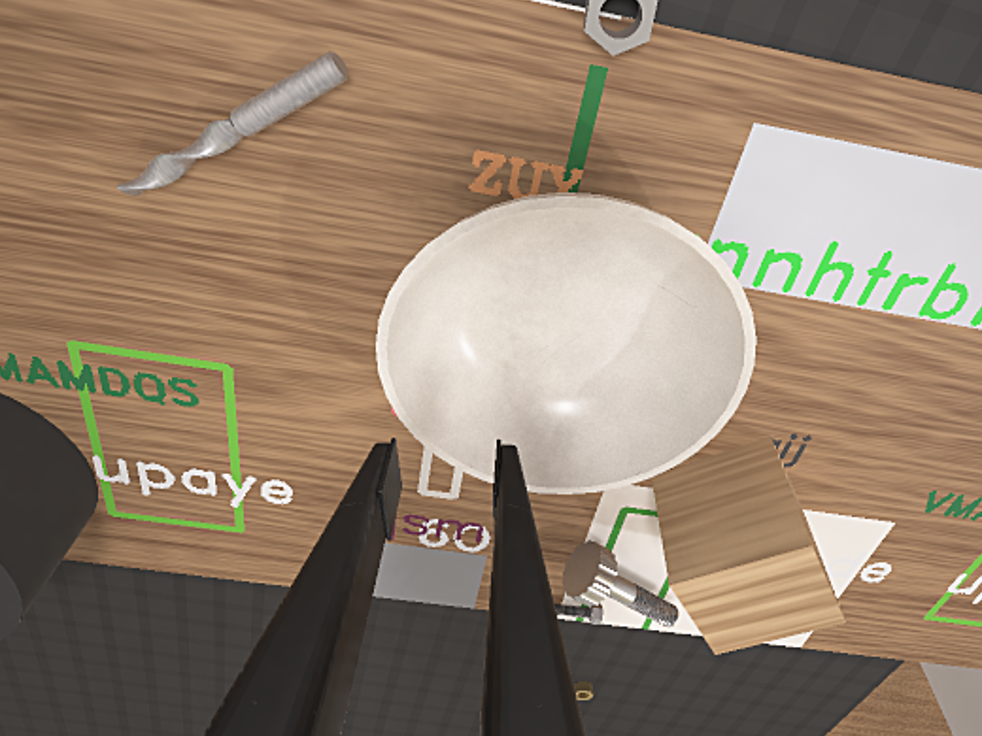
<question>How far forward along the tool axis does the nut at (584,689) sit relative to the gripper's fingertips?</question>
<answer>The nut at (584,689) is 0.080 m ahead.</answer>
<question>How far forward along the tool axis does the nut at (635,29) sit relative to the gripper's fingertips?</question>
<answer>The nut at (635,29) is 0.074 m ahead.</answer>
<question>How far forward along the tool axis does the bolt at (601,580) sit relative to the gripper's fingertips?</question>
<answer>The bolt at (601,580) is 0.063 m ahead.</answer>
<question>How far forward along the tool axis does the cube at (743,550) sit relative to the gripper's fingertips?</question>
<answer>The cube at (743,550) is 0.040 m ahead.</answer>
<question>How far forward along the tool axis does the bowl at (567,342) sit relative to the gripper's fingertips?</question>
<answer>The bowl at (567,342) is 0.078 m ahead.</answer>
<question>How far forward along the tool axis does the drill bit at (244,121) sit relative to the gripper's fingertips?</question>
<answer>The drill bit at (244,121) is 0.073 m ahead.</answer>
